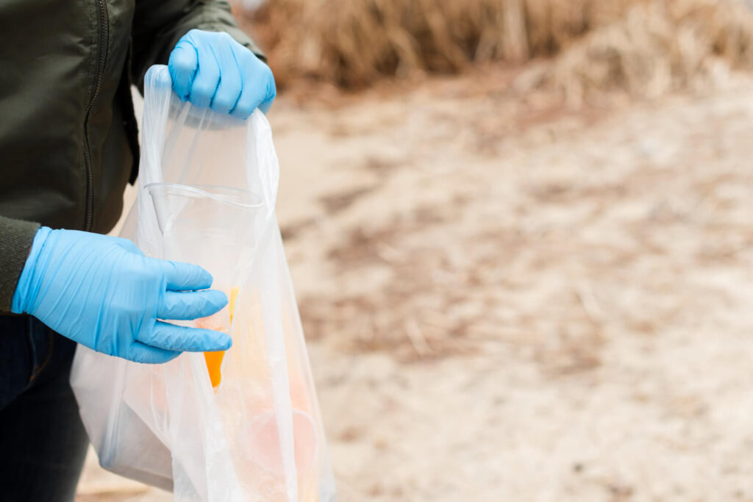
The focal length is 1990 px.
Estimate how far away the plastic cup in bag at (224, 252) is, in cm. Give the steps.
Opposite edges: (162, 182), (214, 388)
Physical span ≈ 16.0 cm
Span in pixels = sqrt((214 - 162)^2 + (388 - 182)^2) = 212 px
Depth = focal length * physical span / span in pixels = 1990 * 16.0 / 212 = 150.2 cm
